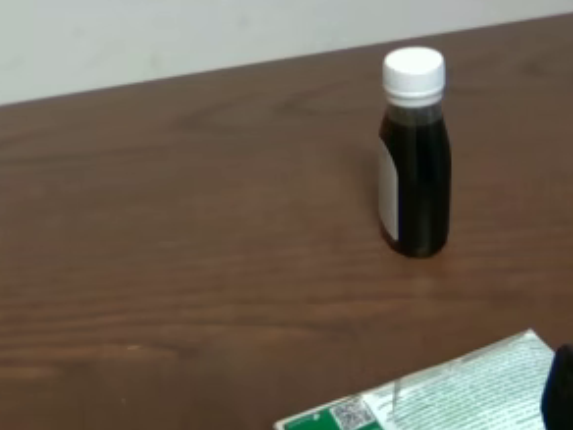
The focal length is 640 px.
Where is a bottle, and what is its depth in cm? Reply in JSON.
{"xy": [415, 165], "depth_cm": 33.0}
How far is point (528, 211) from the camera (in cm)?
37.8
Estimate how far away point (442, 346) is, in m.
0.30
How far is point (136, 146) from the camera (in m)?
0.52
